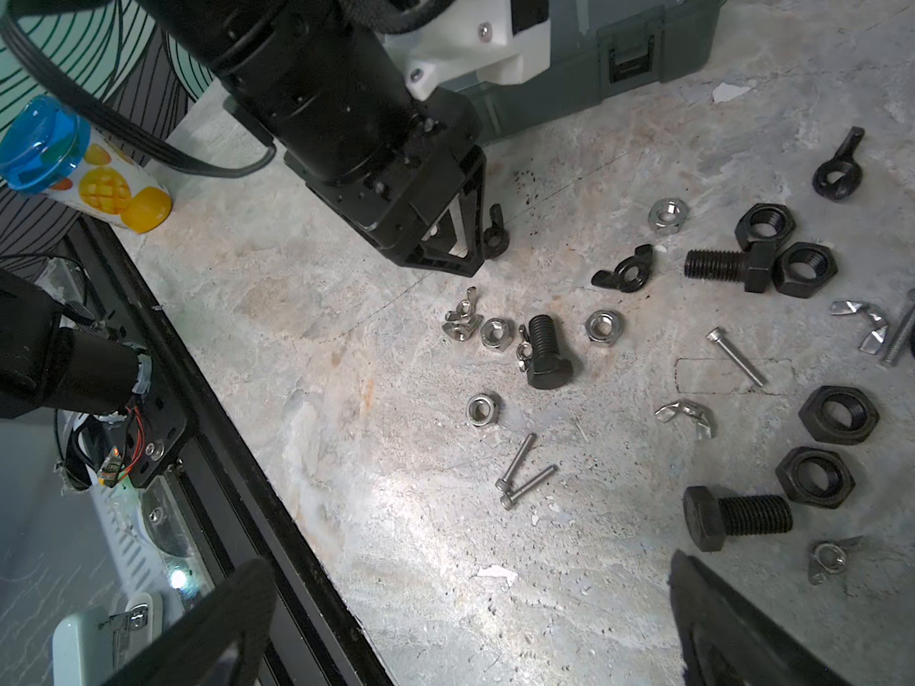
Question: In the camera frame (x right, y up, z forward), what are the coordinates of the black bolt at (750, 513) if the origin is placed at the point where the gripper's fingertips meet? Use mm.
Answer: (133, -18, 89)

